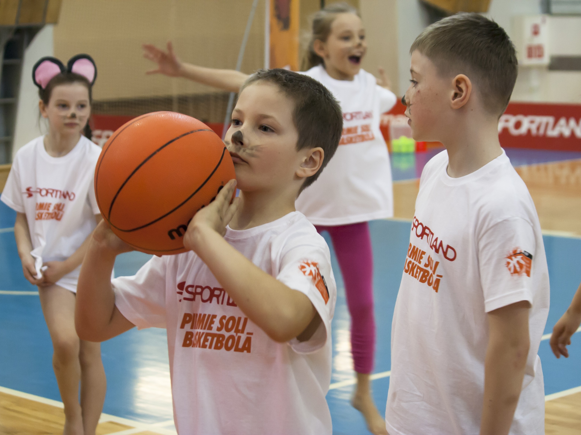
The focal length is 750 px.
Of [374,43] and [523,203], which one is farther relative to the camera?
[374,43]

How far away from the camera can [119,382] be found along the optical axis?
12.3 feet

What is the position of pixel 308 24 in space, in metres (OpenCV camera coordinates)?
(0.10, -1.09, 4.23)

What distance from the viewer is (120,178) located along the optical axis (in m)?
1.52

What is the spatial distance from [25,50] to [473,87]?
11.2 meters

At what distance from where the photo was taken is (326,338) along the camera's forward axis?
4.92 feet

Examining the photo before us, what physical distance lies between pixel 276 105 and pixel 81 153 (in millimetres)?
1829

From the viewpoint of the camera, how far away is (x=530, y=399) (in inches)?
67.4

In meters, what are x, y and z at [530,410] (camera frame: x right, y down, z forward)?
(0.54, 0.44, 1.71)

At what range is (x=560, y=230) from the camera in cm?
717

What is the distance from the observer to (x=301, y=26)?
15.2 m

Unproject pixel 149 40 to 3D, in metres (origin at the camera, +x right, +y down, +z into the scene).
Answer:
(-2.73, -3.43, 14.51)

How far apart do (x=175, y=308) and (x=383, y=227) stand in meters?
5.90

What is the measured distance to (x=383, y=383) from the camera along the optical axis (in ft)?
12.1

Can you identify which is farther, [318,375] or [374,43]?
[374,43]

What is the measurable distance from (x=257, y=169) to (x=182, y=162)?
16 centimetres

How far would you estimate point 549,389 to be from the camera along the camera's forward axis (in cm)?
363

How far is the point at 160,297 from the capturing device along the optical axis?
1.71 meters

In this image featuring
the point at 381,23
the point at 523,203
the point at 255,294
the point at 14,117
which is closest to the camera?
the point at 255,294

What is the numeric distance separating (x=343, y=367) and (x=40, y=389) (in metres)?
1.51

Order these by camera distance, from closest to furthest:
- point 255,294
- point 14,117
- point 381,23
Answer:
point 255,294 → point 14,117 → point 381,23

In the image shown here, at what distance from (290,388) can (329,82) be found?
7.51ft

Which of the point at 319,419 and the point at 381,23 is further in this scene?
the point at 381,23
